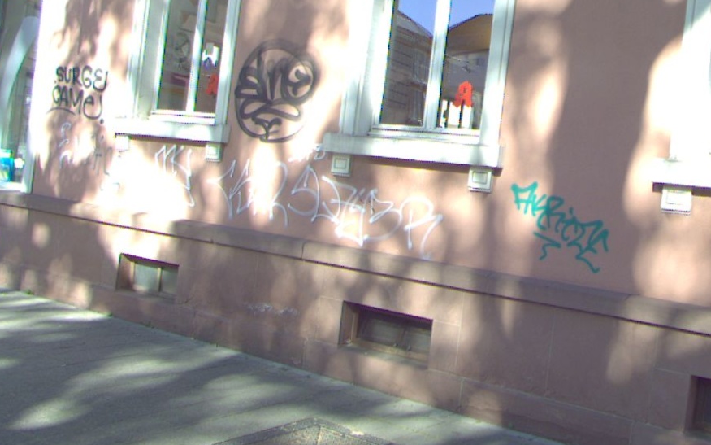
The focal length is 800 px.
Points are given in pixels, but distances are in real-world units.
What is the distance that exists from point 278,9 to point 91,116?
2.38 metres

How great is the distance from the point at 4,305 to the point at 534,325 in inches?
196

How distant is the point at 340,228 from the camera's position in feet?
19.3

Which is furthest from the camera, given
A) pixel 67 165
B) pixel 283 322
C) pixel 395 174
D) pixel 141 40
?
pixel 67 165

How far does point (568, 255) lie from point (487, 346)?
2.46 feet

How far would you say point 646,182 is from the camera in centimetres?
440

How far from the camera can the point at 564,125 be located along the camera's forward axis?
4.75 m

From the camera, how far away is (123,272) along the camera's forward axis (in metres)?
7.43

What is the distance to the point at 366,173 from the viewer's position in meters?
5.73

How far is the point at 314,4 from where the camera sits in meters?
6.16

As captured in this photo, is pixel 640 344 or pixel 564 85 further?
pixel 564 85

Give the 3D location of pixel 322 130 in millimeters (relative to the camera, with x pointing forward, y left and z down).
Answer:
(6030, 218, -647)

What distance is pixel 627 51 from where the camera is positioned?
4.53m

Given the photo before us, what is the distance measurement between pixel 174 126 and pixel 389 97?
76.2 inches

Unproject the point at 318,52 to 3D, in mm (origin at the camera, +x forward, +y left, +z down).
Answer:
(6083, 255, -1209)

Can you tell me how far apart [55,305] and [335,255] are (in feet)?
10.6

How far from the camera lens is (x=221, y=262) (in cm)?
655

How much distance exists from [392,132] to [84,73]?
3.46 m

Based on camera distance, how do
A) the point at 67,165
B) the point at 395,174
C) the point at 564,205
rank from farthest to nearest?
the point at 67,165
the point at 395,174
the point at 564,205

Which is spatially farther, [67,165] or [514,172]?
[67,165]

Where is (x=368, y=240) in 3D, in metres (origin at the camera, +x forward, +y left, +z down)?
(5.70, -0.10, 0.12)

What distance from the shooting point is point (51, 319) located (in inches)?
283

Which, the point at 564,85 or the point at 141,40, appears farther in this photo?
the point at 141,40
